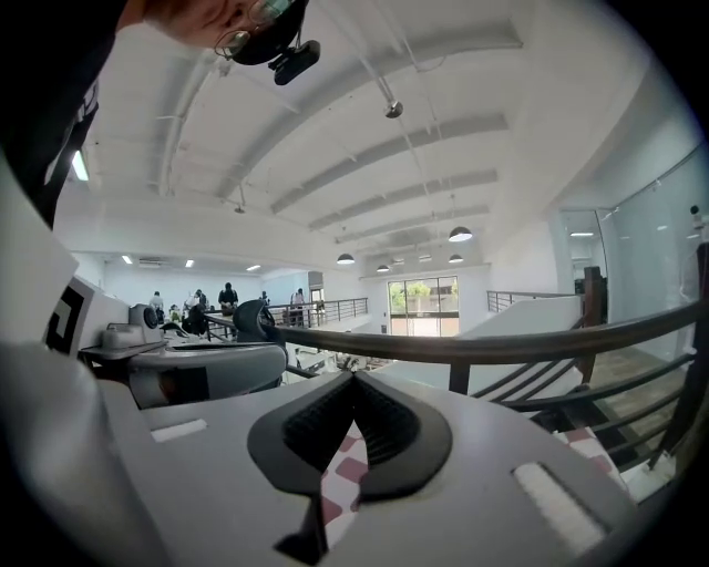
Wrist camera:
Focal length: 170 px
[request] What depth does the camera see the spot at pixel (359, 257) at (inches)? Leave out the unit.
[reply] 242.5
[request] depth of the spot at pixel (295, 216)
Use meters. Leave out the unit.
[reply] 4.579
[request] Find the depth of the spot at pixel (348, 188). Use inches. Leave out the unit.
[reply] 142.3
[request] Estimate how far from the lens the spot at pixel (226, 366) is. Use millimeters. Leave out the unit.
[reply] 79
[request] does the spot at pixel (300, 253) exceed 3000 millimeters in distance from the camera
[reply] Yes
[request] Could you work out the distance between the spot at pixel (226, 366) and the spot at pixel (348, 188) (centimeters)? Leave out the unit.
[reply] 425.0
